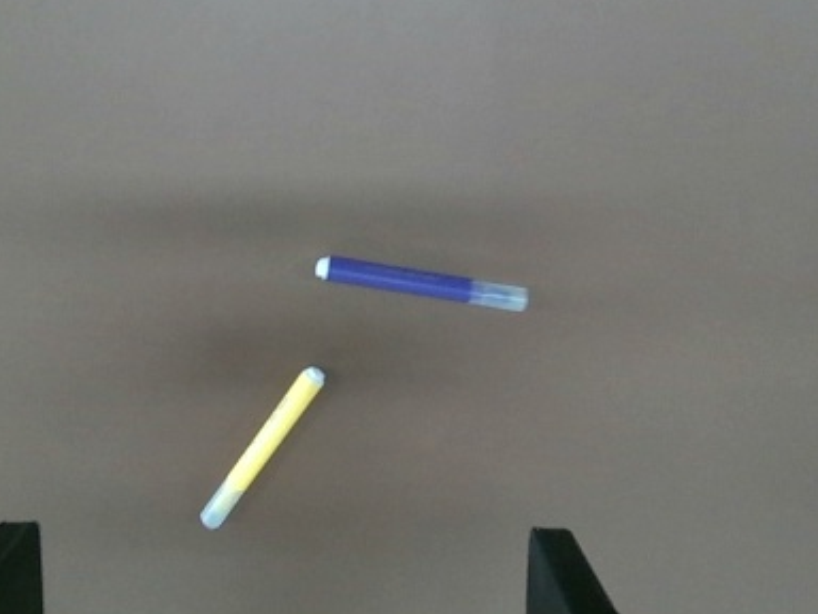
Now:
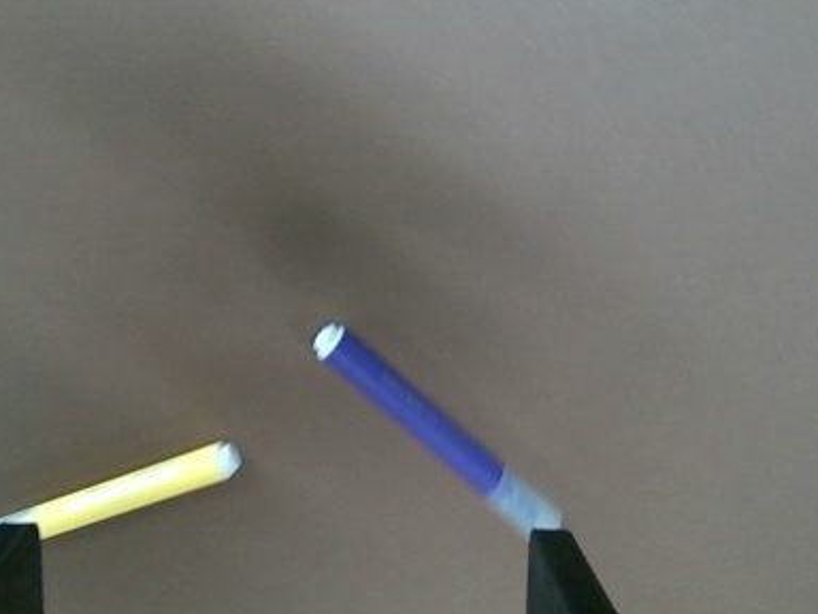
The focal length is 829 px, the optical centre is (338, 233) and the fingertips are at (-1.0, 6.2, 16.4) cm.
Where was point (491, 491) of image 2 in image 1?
[470, 297]
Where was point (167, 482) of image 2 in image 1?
[289, 410]
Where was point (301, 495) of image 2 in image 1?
[372, 371]
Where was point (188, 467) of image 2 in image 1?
[296, 396]
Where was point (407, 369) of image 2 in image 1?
[379, 257]
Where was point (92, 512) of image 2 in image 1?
[259, 457]
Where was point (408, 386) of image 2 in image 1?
[384, 266]
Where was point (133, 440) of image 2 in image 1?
[260, 399]
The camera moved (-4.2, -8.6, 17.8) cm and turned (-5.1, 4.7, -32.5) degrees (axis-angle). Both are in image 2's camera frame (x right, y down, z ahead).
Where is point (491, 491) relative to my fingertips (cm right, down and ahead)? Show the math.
Match in image 1: (470, 297)
Lens distortion: small
Without the rotation = (470, 297) rotated by (5.1, -4.7, 32.5) degrees = (370, 268)
Shift in y = 268 - 491 = -223 px
Pixels from centre = 268 - 233 = 35 px
Depth = (focal length * move down - pixels from centre * move ahead) / shift = (829 * (-8.6) - 35 * 17.8) / (-223) = (-7129.4 - 623) / (-223) = -7752.4 / (-223) = 34.8 cm
Right of the camera = (x - centre x) * depth / focal length = (491 - 338) * 34.8 / 829 = 6.4 cm
Down from the camera = (y - centre y) * depth / focal length = (491 - 233) * 34.8 / 829 = 10.8 cm
From the fingertips = (right, down, depth) - fingertips = (6.4, 10.8, 34.8) - (-1.0, 6.2, 16.4) = (7.4, 4.6, 18.4) cm
Between the fingers? no
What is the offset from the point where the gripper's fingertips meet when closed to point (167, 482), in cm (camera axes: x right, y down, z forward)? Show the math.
Match in image 1: (289, 410)
Lens distortion: small
Without the rotation = (289, 410) rotated by (5.1, -4.7, 32.5) degrees = (157, 267)
Shift in y = 267 - 482 = -215 px
Pixels from centre = 267 - 233 = 34 px
Depth = (focal length * move down - pixels from centre * move ahead) / shift = (829 * (-8.6) - 34 * 17.8) / (-215) = (-7129.4 - 605.2) / (-215) = -7734.6 / (-215) = 36.0 cm
Right of the camera = (x - centre x) * depth / focal length = (167 - 338) * 36.0 / 829 = -7.4 cm
Down from the camera = (y - centre y) * depth / focal length = (482 - 233) * 36.0 / 829 = 10.8 cm
From the fingertips = (right, down, depth) - fingertips = (-7.4, 10.8, 36.0) - (-1.0, 6.2, 16.4) = (-6.4, 4.6, 19.6) cm
Between the fingers? no
